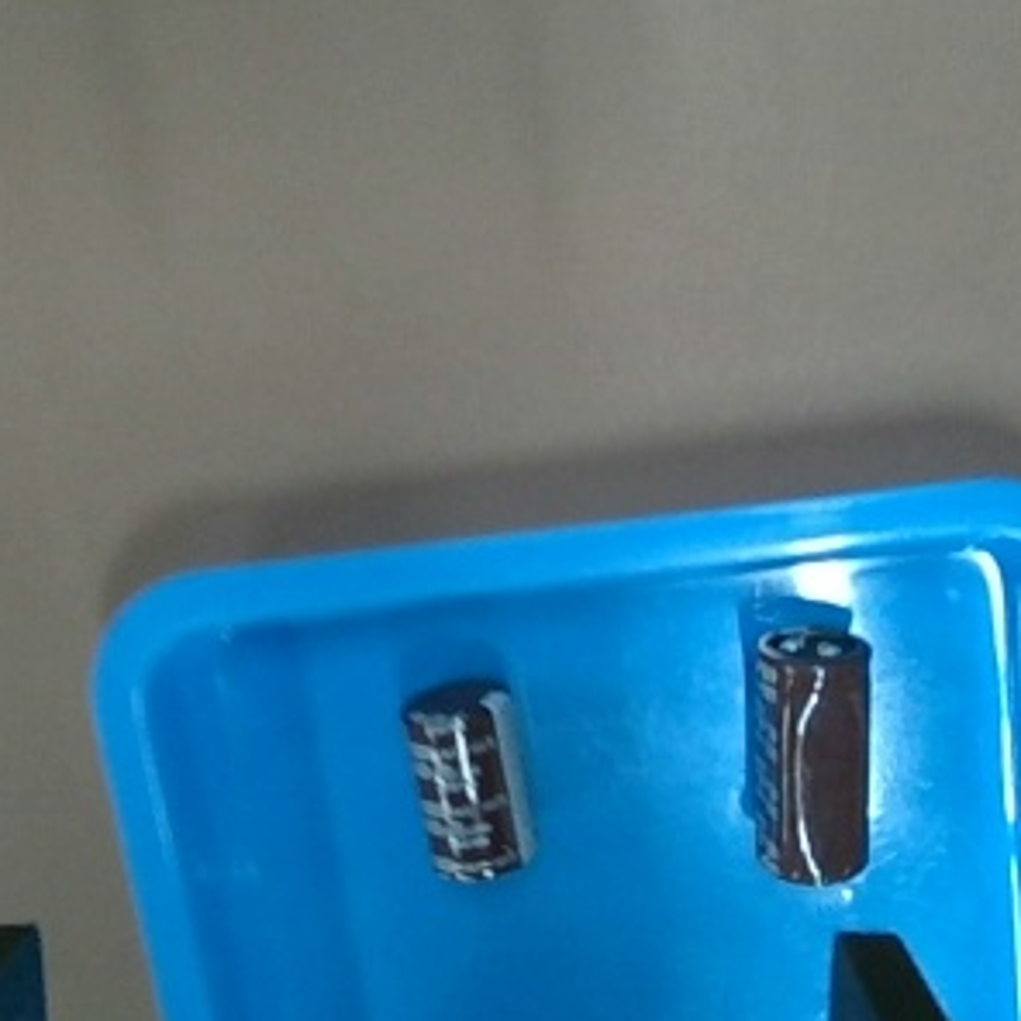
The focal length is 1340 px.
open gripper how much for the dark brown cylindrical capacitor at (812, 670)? Looks like 2.8 cm.
